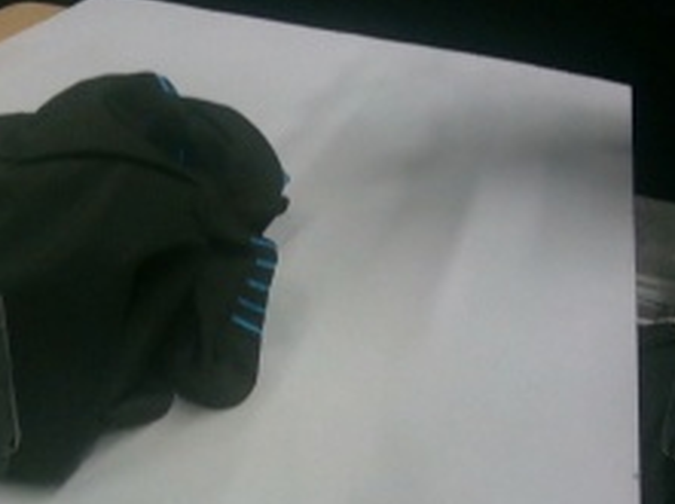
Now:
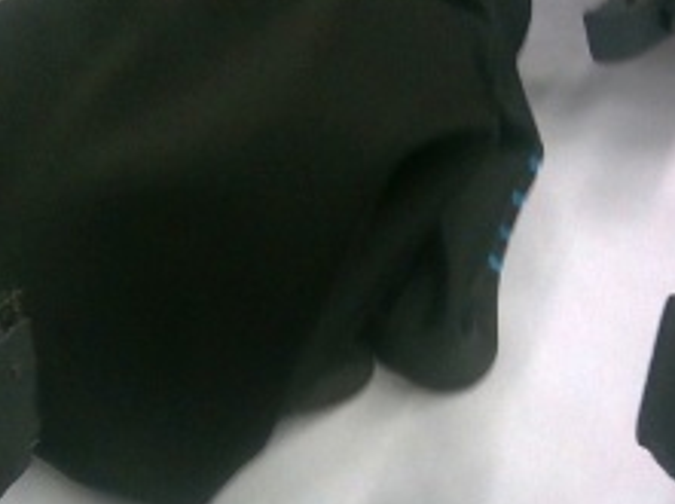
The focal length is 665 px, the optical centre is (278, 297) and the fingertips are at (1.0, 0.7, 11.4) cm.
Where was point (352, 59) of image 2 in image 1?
[121, 213]
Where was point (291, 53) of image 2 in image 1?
[90, 213]
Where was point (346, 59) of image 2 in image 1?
[118, 213]
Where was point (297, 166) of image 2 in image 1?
[90, 271]
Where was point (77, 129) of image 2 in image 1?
out of view
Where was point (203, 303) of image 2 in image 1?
[50, 351]
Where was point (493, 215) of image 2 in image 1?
[231, 294]
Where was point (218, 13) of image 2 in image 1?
[54, 194]
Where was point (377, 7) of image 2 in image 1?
[136, 185]
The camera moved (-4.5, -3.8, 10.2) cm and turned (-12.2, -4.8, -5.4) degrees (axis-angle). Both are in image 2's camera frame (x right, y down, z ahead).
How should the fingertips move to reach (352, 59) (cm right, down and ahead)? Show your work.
Match in image 1: (121, 213)
Lens distortion: small
Without the rotation = (121, 213) rotated by (12.2, 4.8, 5.4) degrees = (188, 53)
Disparity in x = 188 - 352 = -164 px
Pixels from centre = 188 - 278 = -90 px
Depth = (focal length × move right - pixels from centre × move ahead) / disparity = (665 × (-4.5) - (-90) × 10.2) / (-164) = (-2992.5 - (-918)) / (-164) = -2074.5 / (-164) = 12.6 cm
Right of the camera = (x - centre x) × depth / focal length = (352 - 278) × 12.6 / 665 = 1.4 cm
Down from the camera = (y - centre y) × depth / focal length = (59 - 297) × 12.6 / 665 = -4.5 cm
From the fingertips = (right, down, depth) - fingertips = (1.4, -4.5, 12.6) - (1.0, 0.7, 11.4) = (0.4, -5.2, 1.2) cm
Between the fingers? no
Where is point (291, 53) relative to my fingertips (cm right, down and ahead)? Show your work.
Match in image 1: (90, 213)
Lens distortion: small
Without the rotation = (90, 213) rotated by (12.2, 4.8, 5.4) degrees = (156, 50)
Disparity in x = 156 - 291 = -135 px
Pixels from centre = 156 - 278 = -122 px
Depth = (focal length × move right - pixels from centre × move ahead) / disparity = (665 × (-4.5) - (-122) × 10.2) / (-135) = (-2992.5 - (-1244.4)) / (-135) = -1748.1 / (-135) = 12.9 cm
Right of the camera = (x - centre x) × depth / focal length = (291 - 278) × 12.9 / 665 = 0.3 cm
Down from the camera = (y - centre y) × depth / focal length = (53 - 297) × 12.9 / 665 = -4.7 cm
From the fingertips = (right, down, depth) - fingertips = (0.3, -4.7, 12.9) - (1.0, 0.7, 11.4) = (-0.7, -5.4, 1.5) cm
Between the fingers? no
